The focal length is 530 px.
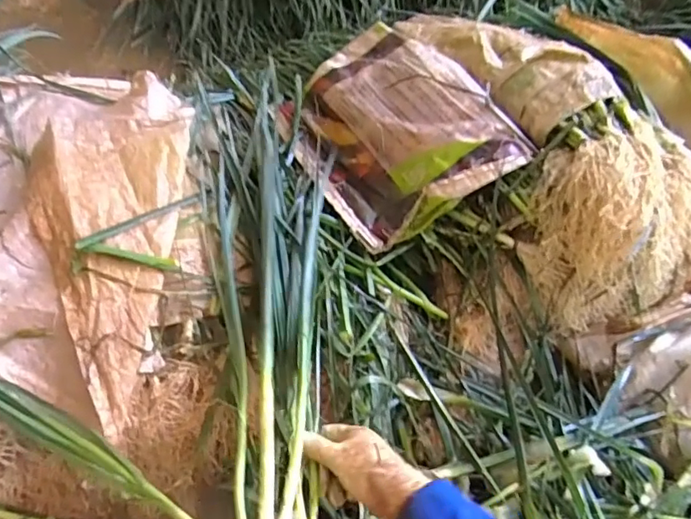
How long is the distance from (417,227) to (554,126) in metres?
0.241

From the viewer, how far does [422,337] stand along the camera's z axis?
71.5 centimetres

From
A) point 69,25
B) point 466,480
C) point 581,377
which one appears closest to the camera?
point 466,480

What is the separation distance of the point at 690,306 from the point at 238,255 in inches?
27.17

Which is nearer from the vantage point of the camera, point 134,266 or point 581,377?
point 134,266

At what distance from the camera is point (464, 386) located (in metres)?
0.715

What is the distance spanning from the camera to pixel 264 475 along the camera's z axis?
49.0 centimetres

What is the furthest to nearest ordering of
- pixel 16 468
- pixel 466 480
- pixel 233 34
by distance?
pixel 233 34, pixel 466 480, pixel 16 468

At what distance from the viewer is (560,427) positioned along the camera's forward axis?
2.265 ft

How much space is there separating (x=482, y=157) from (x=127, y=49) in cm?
108.2

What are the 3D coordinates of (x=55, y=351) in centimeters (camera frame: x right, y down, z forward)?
(-31.2, 9.9, 57.3)

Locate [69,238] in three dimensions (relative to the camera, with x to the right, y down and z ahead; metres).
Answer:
(-0.321, -0.025, 0.620)

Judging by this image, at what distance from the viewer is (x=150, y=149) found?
2.427 feet

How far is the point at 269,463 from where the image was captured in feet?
1.621

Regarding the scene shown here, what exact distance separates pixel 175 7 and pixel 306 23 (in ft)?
1.160

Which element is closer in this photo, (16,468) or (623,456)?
(16,468)

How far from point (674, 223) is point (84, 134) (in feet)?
2.574

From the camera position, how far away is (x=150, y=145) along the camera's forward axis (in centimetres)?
74.3

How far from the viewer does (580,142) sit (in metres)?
0.699

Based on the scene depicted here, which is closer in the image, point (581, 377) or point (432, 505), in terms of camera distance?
point (432, 505)

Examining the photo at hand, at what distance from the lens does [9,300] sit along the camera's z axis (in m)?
0.590

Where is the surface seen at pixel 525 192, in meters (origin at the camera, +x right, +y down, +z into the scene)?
(0.243, -0.090, 0.720)

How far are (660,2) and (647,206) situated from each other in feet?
3.537
